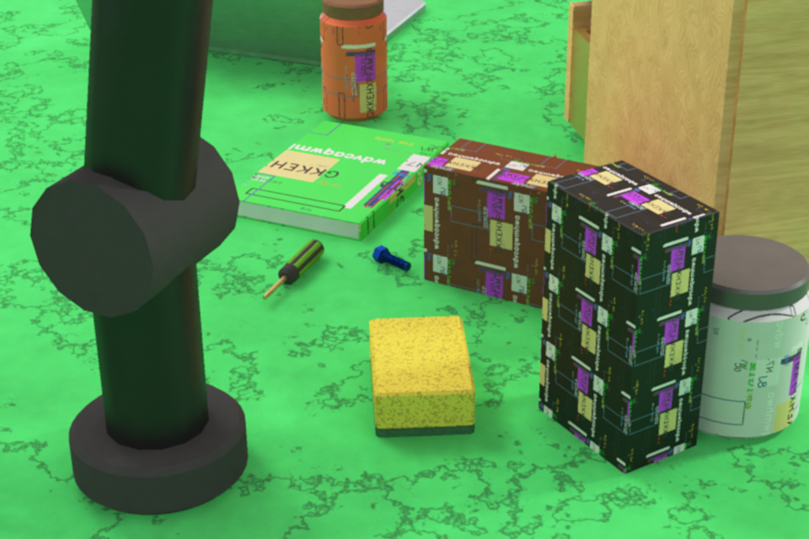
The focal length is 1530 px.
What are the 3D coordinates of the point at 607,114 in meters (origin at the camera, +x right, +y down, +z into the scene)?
(0.169, -0.129, 1.271)

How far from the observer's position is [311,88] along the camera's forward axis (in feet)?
5.22

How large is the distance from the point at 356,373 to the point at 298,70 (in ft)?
2.05

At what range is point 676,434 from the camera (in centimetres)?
99.0

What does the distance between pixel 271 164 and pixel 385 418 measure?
427 mm

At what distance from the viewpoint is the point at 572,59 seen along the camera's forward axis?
1.43 meters

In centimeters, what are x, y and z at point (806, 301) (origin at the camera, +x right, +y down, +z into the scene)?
(25.9, 2.1, 98.2)

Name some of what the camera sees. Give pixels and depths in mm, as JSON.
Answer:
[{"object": "book", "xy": [338, 180], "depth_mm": 1344}, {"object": "screwdriver", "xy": [297, 264], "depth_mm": 1207}]

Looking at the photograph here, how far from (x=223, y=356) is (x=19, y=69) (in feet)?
2.19

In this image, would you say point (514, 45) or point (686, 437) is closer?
point (686, 437)

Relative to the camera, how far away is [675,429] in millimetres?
987

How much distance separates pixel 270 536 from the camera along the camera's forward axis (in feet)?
3.04

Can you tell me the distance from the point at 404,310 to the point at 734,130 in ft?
0.94

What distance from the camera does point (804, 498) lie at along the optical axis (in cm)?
95.4

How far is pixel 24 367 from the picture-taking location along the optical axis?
1.10 metres

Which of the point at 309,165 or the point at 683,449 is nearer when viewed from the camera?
the point at 683,449

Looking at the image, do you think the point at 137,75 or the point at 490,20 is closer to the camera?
the point at 137,75

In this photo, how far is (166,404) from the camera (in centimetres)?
93.3
